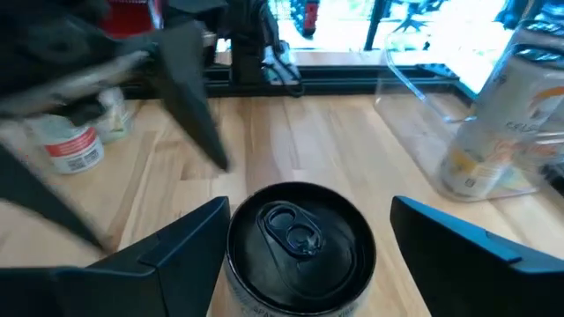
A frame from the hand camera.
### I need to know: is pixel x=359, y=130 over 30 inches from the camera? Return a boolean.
False

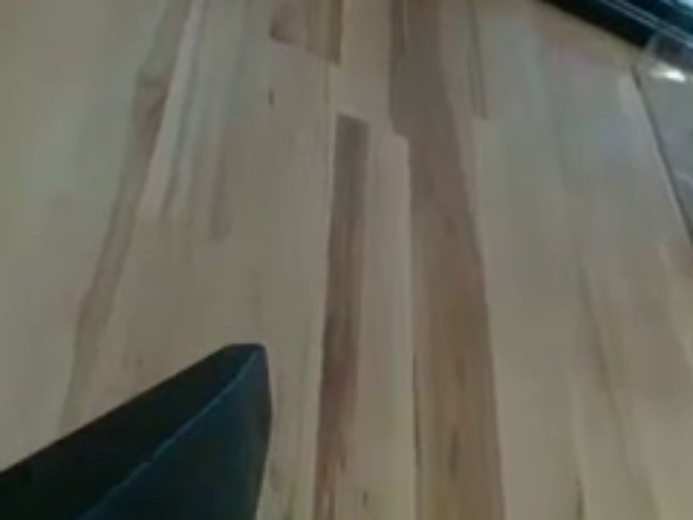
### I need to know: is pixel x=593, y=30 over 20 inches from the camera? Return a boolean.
True

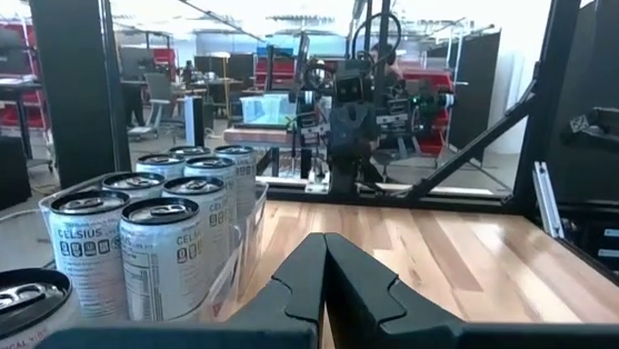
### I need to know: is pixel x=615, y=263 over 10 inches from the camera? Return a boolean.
True

